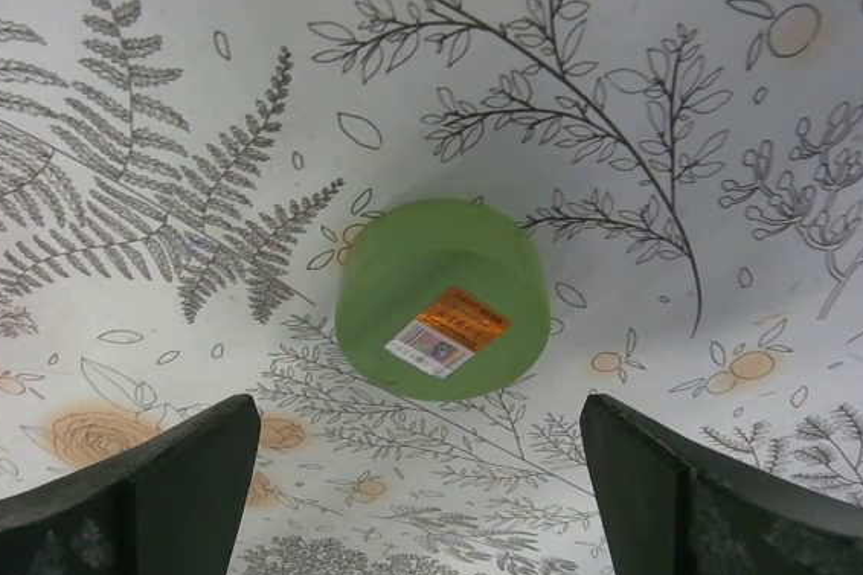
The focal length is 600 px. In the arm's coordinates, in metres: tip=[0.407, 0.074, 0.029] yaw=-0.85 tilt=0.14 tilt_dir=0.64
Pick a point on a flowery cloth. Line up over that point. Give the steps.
Flowery cloth: pixel (112, 144)
Where the gripper would land: (415, 397)
Offset right in the picture ~ -0.063 m
Offset up in the picture ~ 0.060 m
Picture right, in the arm's axes = (cos(yaw), sin(yaw)) = (cos(-0.85), sin(-0.85)) = (0.660, -0.751)
Picture up, in the arm's axes = (-sin(yaw), cos(yaw)) = (0.751, 0.660)
Move = offset right * picture right + offset up * picture up = -0.063 * (0.660, -0.751) + 0.060 * (0.751, 0.660) = (0.003, 0.087) m
Goal = tip + move = (0.407, 0.074) + (0.003, 0.087) = (0.410, 0.161) m
Distance to move = sqrt(0.003**2 + 0.087**2) = 0.087 m
Lined up before the move (within 0.02 m)? 0.087 >= 0.02, so no
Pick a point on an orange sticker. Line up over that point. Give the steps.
Orange sticker: pixel (449, 331)
Where the gripper would land: (415, 397)
Offset right in the picture ~ 0.008 m
Offset up in the picture ~ 0.024 m
Picture right, in the arm's axes = (cos(yaw), sin(yaw)) = (cos(-0.85), sin(-0.85)) = (0.660, -0.751)
Picture up, in the arm's axes = (-sin(yaw), cos(yaw)) = (0.751, 0.660)
Move = offset right * picture right + offset up * picture up = 0.008 * (0.660, -0.751) + 0.024 * (0.751, 0.660) = (0.023, 0.010) m
Goal = tip + move = (0.407, 0.074) + (0.023, 0.010) = (0.430, 0.084) m
Distance to move = sqrt(0.023**2 + 0.010**2) = 0.025 m
Lined up before the move (within 0.02 m)? 0.025 >= 0.02, so no
